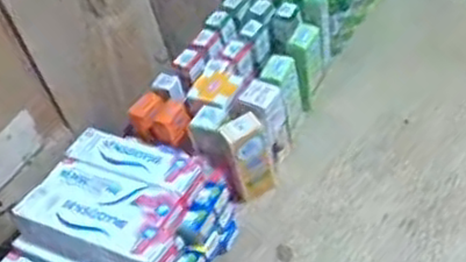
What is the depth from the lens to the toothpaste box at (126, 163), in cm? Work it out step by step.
Edges: (76, 138), (202, 181)
Physical size parallel to the image plane ≈ 15.1 cm
Size in pixels = √((202 - 76)² + (181 - 138)²) = 133 px
Focal length ≈ 730 px
Distance = focal length · physical size / size in pixels = 730 · 15.1 / 133 = 82.9 cm
